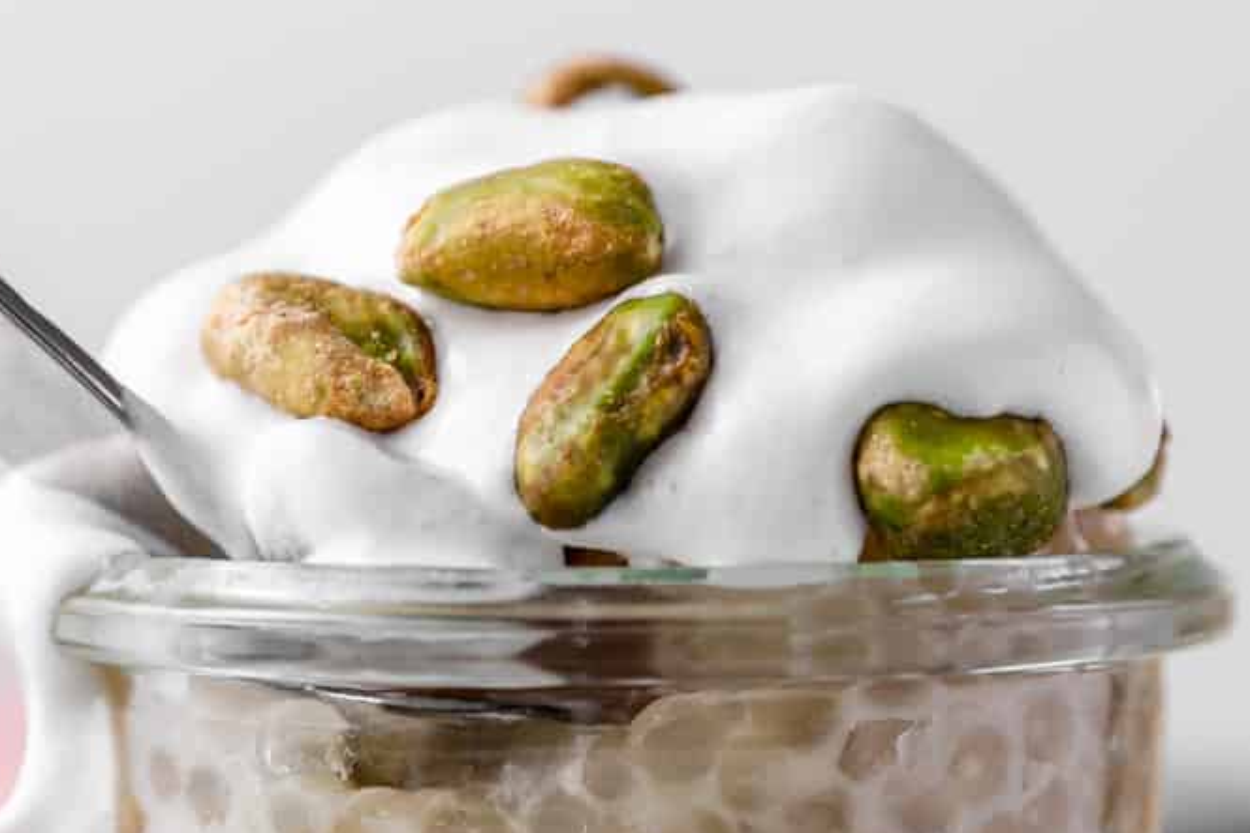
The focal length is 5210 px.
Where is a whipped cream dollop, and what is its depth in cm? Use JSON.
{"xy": [743, 476], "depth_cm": 27.7}
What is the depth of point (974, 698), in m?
0.286
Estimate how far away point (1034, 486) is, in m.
0.282
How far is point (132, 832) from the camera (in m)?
0.297
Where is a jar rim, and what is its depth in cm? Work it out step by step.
Location: (641, 617)
Edges: (55, 627), (1228, 608)
Span in pixels = √((1228 − 55)² + (627 − 608)²) = 1173 px
Actual span ≈ 6.3 cm
Depth = focal length × actual span ÷ span in pixels = 5210 × 6.3 ÷ 1173 = 28.0 cm
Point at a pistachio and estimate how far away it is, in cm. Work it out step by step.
Location: (536, 235)
Edges: (399, 252), (662, 220)
Span in pixels = √((662 − 399)² + (252 − 220)²) = 265 px
Actual span ≈ 1.4 cm
Depth = focal length × actual span ÷ span in pixels = 5210 × 1.4 ÷ 265 = 27.5 cm
